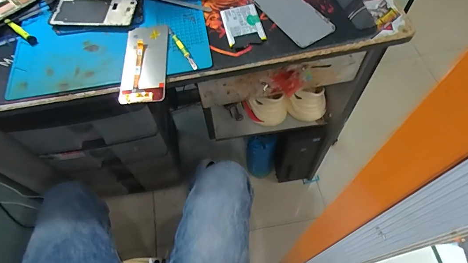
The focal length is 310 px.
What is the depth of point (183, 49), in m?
0.506
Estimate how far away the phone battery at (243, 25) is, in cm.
52.8
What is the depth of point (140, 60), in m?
0.505
